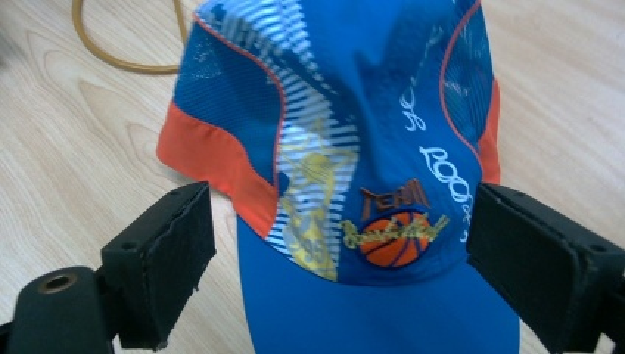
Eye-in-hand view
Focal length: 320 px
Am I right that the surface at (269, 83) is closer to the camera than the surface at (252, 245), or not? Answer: yes
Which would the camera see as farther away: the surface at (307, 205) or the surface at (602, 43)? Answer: surface at (602, 43)
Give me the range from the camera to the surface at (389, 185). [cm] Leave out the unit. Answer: 13.2
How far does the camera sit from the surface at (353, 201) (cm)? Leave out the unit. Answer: 13.7
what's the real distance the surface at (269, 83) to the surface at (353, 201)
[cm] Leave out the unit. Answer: 6.3
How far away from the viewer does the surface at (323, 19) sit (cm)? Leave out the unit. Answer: 12.0
